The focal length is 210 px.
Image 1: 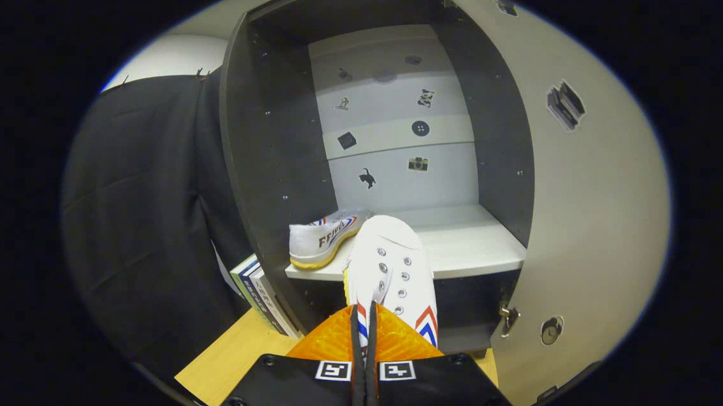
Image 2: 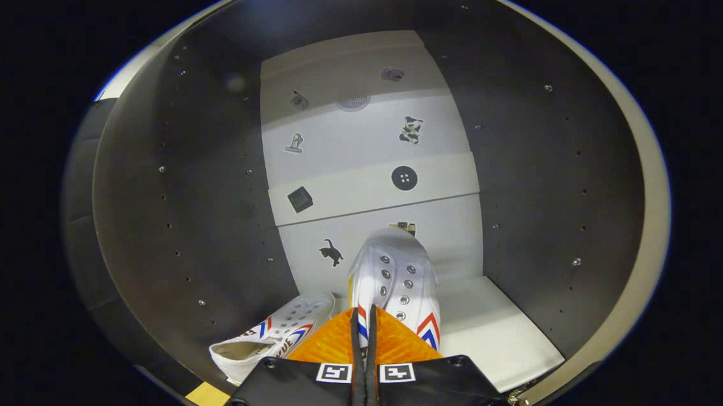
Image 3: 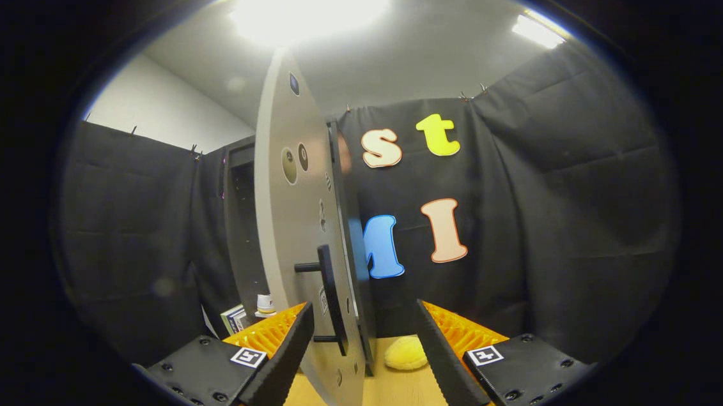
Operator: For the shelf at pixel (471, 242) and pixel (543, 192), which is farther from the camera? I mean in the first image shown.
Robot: the shelf at pixel (471, 242)
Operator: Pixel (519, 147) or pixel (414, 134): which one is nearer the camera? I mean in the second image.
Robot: pixel (519, 147)
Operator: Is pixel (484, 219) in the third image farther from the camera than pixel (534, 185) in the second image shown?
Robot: yes
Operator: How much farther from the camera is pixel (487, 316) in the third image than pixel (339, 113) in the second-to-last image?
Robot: 0.270 m
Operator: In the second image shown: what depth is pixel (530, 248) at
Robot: 0.170 m
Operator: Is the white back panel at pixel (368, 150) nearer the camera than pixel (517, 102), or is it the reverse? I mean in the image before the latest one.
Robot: pixel (517, 102)
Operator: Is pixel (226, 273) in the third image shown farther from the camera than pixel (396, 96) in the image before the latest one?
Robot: yes
